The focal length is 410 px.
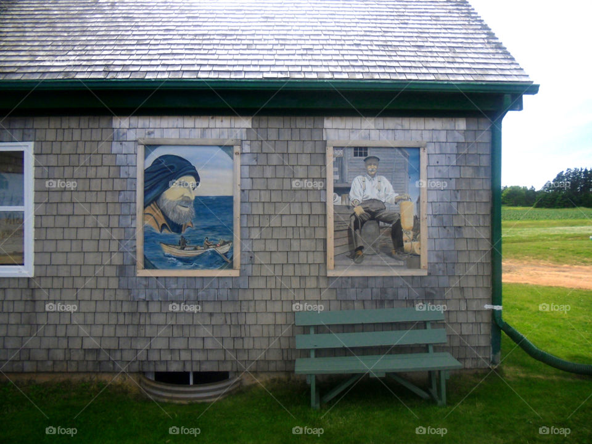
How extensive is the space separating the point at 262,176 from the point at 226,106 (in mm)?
1047

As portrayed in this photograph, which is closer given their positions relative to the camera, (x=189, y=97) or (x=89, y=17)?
(x=189, y=97)

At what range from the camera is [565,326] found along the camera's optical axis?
7.82m

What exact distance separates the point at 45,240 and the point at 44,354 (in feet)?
4.97

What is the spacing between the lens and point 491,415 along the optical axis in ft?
15.0

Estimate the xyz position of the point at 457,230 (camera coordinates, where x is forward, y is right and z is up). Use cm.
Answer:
(557, 221, -12)

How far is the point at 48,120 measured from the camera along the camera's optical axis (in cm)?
548

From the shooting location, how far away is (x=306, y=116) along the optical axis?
5535 millimetres

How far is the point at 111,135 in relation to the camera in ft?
18.0

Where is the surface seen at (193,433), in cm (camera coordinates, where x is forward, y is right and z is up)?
(425, -106, -221)

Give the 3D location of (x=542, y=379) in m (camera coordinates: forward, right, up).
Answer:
(5.45, 3.30, -2.11)

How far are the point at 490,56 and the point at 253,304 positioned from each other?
493cm

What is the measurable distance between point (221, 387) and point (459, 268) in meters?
3.52

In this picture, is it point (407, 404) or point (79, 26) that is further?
point (79, 26)

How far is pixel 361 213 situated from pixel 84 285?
383cm

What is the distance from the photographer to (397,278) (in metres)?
5.52

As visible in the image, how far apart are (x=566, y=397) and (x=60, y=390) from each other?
6.31m

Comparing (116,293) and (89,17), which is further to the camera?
(89,17)

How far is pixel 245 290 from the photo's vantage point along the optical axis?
544cm

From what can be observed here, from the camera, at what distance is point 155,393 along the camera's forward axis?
5.11 metres

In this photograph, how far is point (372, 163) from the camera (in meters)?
5.54
